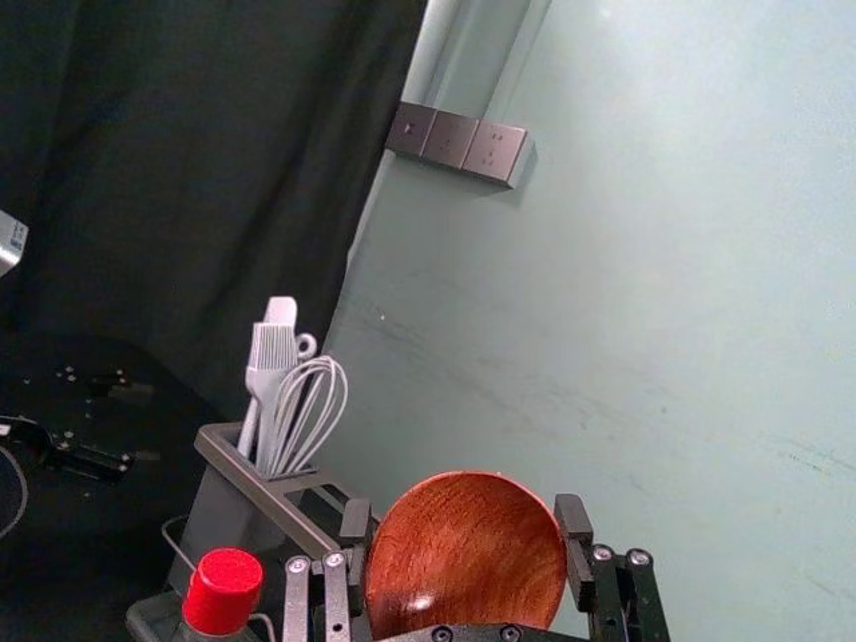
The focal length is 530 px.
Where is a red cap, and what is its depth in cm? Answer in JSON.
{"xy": [224, 589], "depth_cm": 22.0}
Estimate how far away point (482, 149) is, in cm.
85.3
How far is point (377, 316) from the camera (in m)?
0.992
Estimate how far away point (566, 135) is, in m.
0.824
